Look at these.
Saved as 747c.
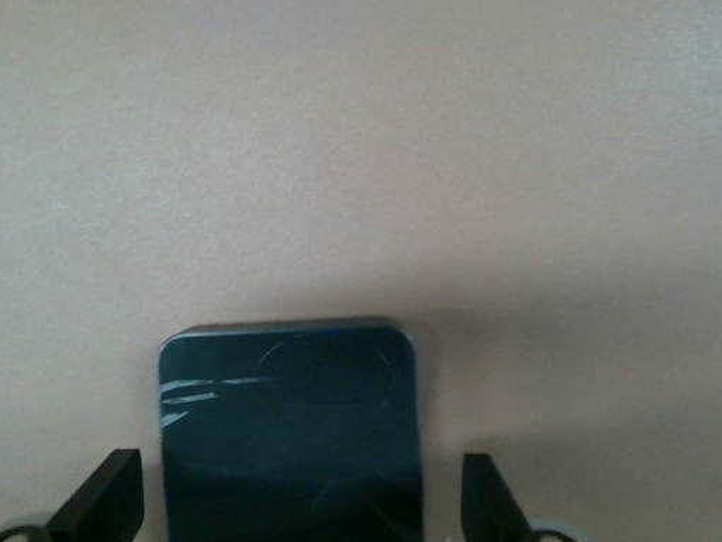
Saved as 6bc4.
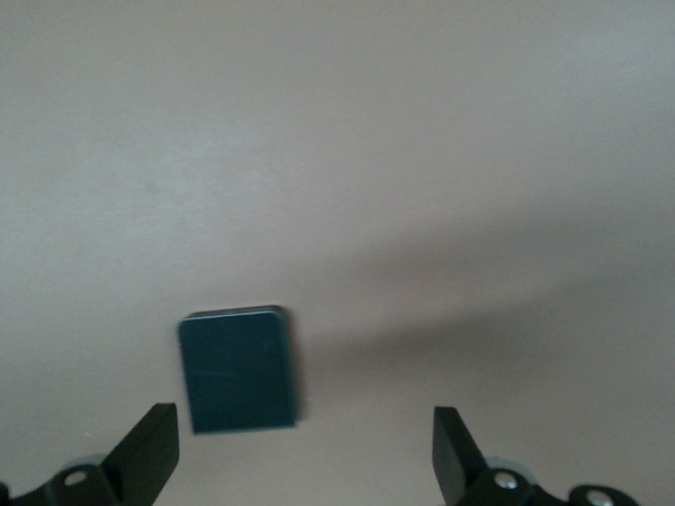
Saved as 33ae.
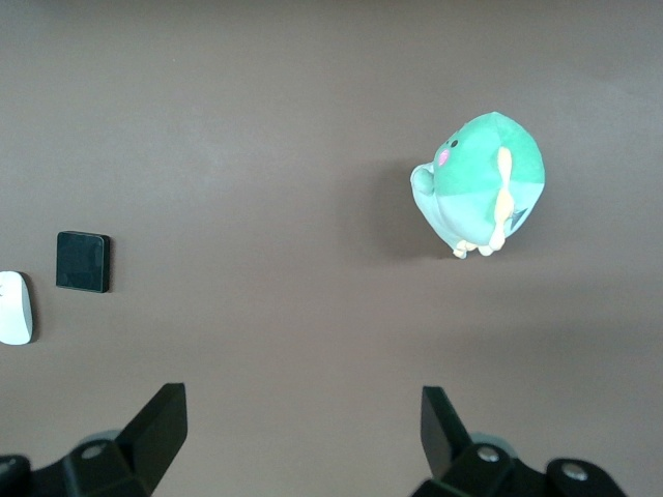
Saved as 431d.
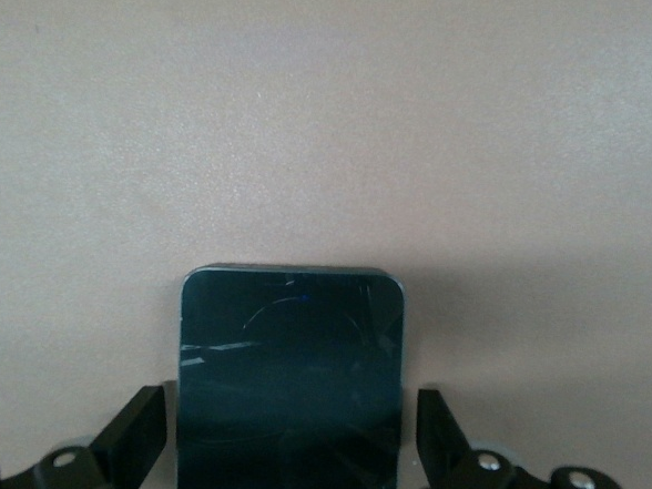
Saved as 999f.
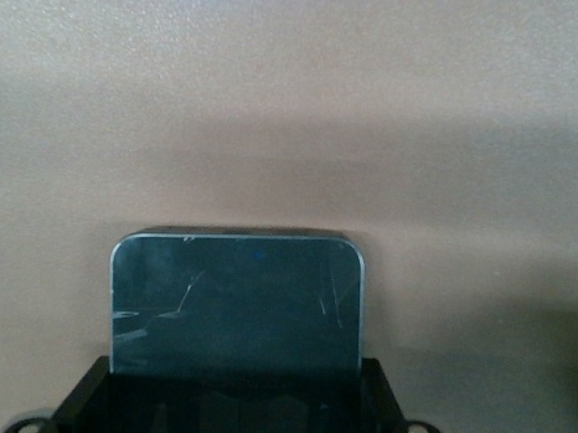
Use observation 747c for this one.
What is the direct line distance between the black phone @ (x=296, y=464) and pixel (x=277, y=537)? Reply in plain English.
Measured point to point, the black phone @ (x=296, y=464) and pixel (x=277, y=537) are 0.8 inches apart.
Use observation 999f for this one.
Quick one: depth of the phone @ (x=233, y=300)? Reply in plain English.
The phone @ (x=233, y=300) lies at roughly 5.5 inches from the camera.
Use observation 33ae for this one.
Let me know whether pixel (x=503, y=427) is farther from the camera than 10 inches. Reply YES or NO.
YES
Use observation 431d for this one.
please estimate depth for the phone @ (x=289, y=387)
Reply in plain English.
In camera coordinates, the phone @ (x=289, y=387) has a depth of 5.6 inches.
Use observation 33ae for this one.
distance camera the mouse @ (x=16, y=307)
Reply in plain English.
The depth of the mouse @ (x=16, y=307) is 23.3 inches.
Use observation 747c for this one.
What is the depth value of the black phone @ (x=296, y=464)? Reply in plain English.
The black phone @ (x=296, y=464) sits 6.1 inches from the camera.
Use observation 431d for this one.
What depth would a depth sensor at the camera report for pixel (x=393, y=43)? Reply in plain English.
Pixel (x=393, y=43) has a depth from the camera of 6.0 inches.
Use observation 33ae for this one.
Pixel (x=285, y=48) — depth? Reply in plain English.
Relative to the camera, pixel (x=285, y=48) sits at a depth of 21.1 inches.
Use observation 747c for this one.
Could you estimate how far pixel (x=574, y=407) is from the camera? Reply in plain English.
Pixel (x=574, y=407) has a depth from the camera of 6.6 inches.
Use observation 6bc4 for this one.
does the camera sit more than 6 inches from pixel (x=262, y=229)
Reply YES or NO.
YES
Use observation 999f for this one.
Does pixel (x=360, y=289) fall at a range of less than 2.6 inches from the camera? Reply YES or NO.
NO
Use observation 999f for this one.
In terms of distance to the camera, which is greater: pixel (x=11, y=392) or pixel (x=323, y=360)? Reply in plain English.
Depth comparison of pixel (x=11, y=392) and pixel (x=323, y=360): the farther is pixel (x=11, y=392).
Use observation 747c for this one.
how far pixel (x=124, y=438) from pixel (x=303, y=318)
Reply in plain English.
Between pixel (x=124, y=438) and pixel (x=303, y=318), the distance is 2.6 inches.
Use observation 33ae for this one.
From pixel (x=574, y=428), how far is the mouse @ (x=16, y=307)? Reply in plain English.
From pixel (x=574, y=428) to the mouse @ (x=16, y=307) it is 32.7 inches.
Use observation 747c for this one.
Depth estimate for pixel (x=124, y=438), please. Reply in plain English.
The camera is separated from pixel (x=124, y=438) by 6.5 inches.
